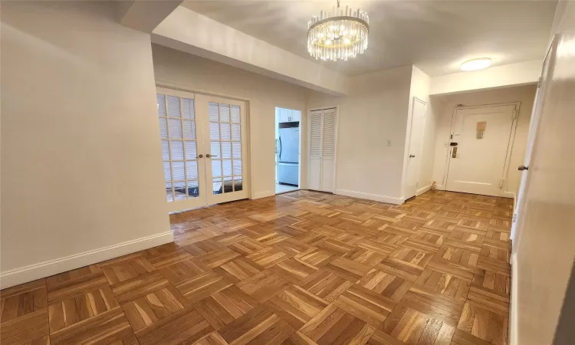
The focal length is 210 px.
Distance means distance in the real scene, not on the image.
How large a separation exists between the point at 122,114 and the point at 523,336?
9.16 ft

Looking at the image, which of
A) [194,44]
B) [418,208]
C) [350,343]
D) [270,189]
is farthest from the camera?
[270,189]

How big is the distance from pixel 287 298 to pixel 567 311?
130 centimetres

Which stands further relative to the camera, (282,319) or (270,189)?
(270,189)

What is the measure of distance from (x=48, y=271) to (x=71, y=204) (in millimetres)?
523

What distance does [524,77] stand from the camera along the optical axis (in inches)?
123

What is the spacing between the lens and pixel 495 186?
4180mm

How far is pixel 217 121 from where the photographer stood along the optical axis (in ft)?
11.4

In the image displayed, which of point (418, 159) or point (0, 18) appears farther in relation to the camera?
point (418, 159)

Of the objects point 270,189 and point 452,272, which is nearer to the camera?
point 452,272

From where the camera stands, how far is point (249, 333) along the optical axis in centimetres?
118

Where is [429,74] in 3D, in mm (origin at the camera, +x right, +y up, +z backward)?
(2538, 1745, -3816)

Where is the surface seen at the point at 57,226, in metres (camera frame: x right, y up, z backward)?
(-1.78, -0.42, -1.66)

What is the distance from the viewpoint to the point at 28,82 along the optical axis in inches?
58.6

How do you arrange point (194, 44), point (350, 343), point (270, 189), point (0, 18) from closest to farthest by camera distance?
point (350, 343)
point (0, 18)
point (194, 44)
point (270, 189)

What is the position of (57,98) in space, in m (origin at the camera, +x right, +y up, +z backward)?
(-1.71, 0.55, -1.58)

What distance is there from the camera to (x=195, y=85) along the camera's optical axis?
10.2 feet

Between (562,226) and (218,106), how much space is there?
3.63m

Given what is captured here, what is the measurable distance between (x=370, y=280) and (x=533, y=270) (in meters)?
0.95

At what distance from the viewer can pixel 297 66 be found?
3.04 meters

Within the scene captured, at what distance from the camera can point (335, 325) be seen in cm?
123

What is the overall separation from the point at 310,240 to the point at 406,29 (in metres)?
2.47

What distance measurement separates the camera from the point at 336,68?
3.53 meters
